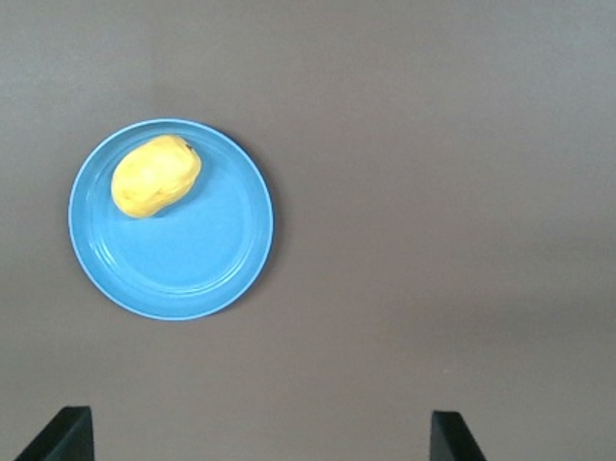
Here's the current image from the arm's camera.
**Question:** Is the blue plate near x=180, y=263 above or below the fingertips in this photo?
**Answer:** above

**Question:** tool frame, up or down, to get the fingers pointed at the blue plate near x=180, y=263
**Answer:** down

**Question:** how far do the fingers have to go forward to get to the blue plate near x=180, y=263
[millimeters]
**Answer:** 415

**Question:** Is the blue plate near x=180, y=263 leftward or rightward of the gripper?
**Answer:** left

